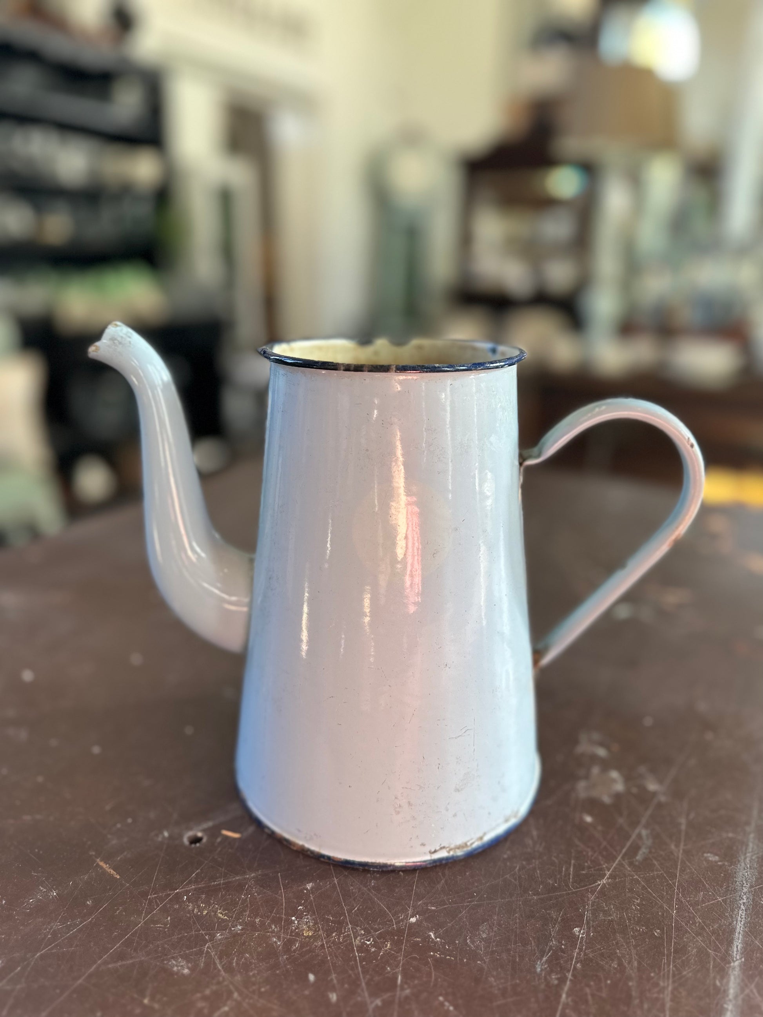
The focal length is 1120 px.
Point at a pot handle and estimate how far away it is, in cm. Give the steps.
Location: (654, 541)
Opposite edges: (546, 663), (650, 403)
Apparent size = √((650 − 546)² + (663 − 403)²) = 280 px
Real size ≈ 10.5 cm
Distance = focal length × real size ÷ apparent size = 1120 × 10.5 ÷ 280 = 42.0 cm
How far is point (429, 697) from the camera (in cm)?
40.0
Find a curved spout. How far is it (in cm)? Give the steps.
Location: (179, 501)
Opposite edges: (121, 325), (228, 648)
Apparent size = √((228 − 121)² + (648 − 325)²) = 340 px
Real size ≈ 13.2 cm
Distance = focal length × real size ÷ apparent size = 1120 × 13.2 ÷ 340 = 43.5 cm
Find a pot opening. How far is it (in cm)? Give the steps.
Location: (394, 355)
Opposite edges: (259, 351), (524, 355)
Apparent size = √((524 − 259)² + (355 − 351)²) = 265 px
Real size ≈ 10.8 cm
Distance = focal length × real size ÷ apparent size = 1120 × 10.8 ÷ 265 = 45.6 cm
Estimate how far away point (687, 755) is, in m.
0.491
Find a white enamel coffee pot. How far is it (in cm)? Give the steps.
Location: (380, 588)
Opposite edges: (339, 344), (420, 862)
Apparent size = √((420 − 339)² + (862 − 344)²) = 524 px
Real size ≈ 18.9 cm
Distance = focal length × real size ÷ apparent size = 1120 × 18.9 ÷ 524 = 40.4 cm
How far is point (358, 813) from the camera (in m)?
0.407
